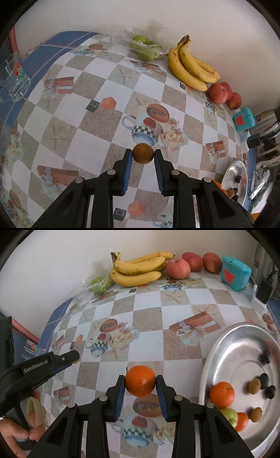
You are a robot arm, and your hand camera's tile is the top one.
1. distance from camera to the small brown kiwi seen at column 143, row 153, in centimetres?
11.6 cm.
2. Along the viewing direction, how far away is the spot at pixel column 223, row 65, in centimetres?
30.0 cm.
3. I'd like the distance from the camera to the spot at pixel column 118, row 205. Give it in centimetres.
13.7 cm.
